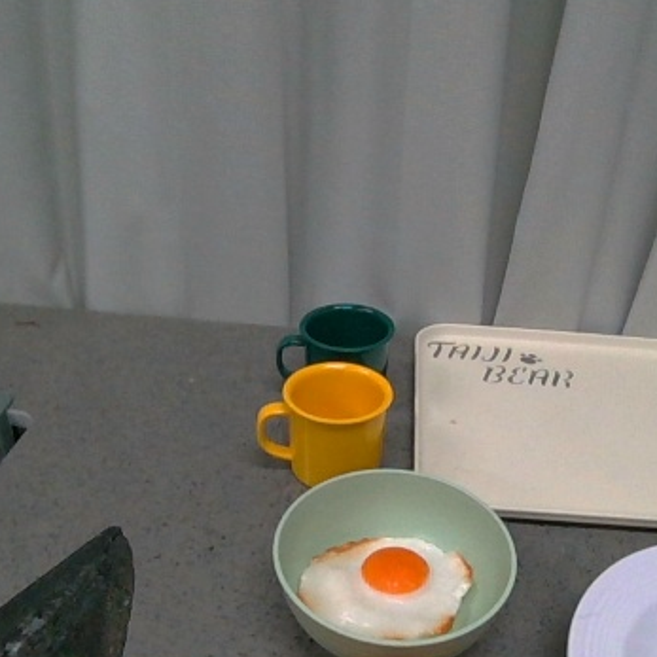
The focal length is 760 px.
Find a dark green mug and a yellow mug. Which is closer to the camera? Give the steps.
Dark green mug: at (349, 332), depth: about 63.8 cm
Yellow mug: at (332, 406), depth: about 55.8 cm
Comparison: 55.8 < 63.8
Answer: yellow mug
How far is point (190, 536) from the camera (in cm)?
49.8
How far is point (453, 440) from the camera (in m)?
0.603
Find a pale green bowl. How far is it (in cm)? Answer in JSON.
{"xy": [370, 502], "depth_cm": 47.4}
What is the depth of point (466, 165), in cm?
64.9
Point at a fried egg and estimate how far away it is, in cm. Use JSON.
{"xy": [392, 587], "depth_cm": 43.4}
